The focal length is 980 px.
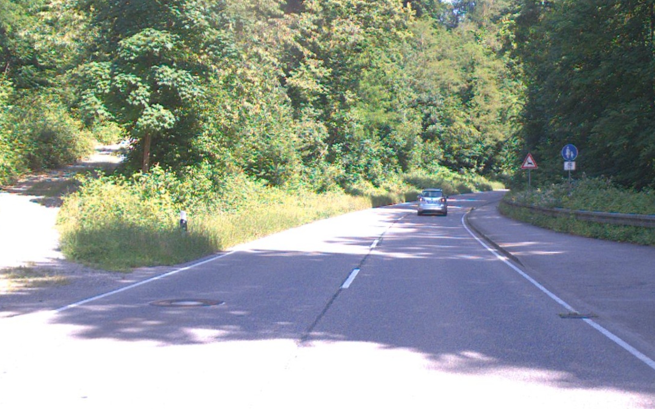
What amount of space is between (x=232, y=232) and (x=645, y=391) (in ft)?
67.0

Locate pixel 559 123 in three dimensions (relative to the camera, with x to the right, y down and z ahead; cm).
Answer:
(1554, -521, 6434)

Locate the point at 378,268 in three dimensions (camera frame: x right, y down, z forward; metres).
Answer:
(1.07, 1.30, 20.73)

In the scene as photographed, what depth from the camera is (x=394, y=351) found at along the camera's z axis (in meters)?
9.79

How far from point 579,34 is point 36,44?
23334 millimetres

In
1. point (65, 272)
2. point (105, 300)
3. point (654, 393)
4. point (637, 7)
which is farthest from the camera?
point (637, 7)

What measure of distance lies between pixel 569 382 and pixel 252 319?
5135 mm

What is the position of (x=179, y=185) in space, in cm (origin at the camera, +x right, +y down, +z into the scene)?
(-441, -54, 2998)

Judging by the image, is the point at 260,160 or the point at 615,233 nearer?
the point at 615,233

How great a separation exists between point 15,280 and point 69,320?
223 inches

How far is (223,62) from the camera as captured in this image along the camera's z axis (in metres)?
34.4

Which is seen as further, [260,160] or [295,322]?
[260,160]

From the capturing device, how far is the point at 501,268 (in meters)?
21.0

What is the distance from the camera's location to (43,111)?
4551 centimetres

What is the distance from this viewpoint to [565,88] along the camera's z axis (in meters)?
48.4

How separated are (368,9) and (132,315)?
52.5m

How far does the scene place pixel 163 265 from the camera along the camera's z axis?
21277 millimetres

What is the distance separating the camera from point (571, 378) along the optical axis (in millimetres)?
8276

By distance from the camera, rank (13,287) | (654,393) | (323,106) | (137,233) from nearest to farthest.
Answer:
1. (654,393)
2. (13,287)
3. (137,233)
4. (323,106)

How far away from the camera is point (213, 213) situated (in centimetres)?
3084

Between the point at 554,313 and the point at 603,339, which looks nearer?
the point at 603,339

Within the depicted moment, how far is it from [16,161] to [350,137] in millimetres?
41586

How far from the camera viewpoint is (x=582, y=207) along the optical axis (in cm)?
3213
